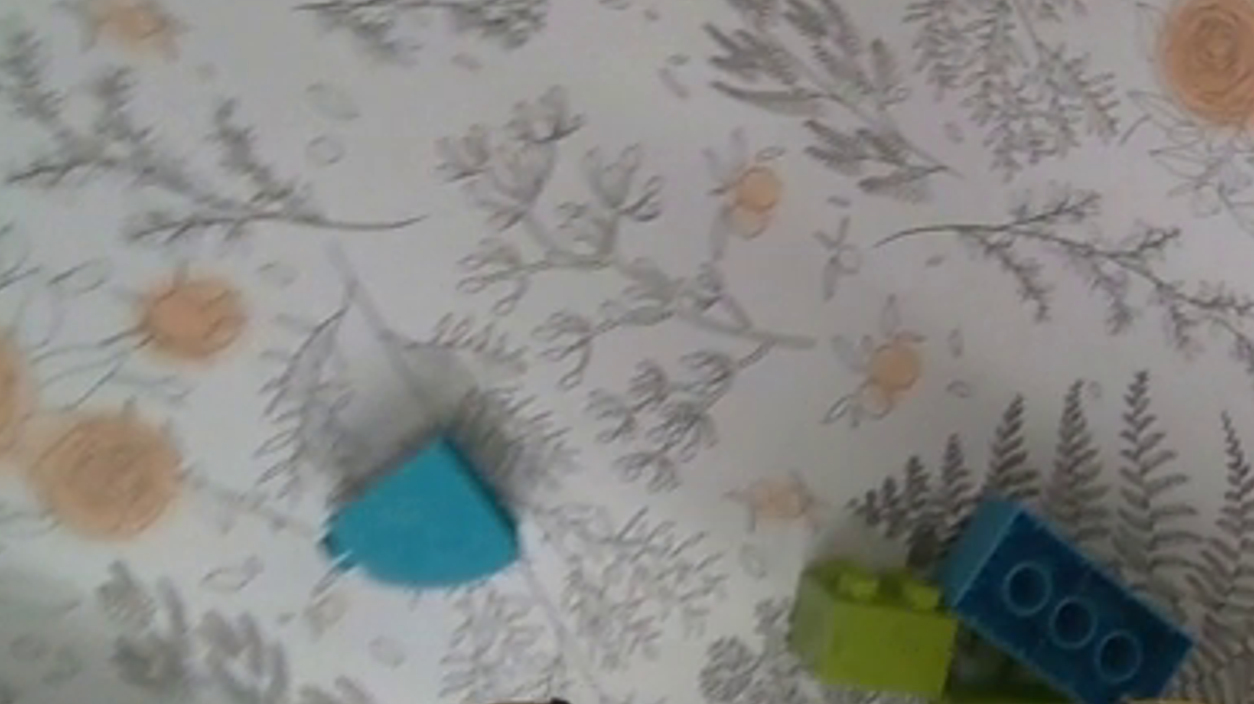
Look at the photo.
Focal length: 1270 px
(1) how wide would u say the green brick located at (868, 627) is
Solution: 4.0 centimeters
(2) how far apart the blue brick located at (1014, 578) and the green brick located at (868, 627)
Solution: 4.5 centimeters
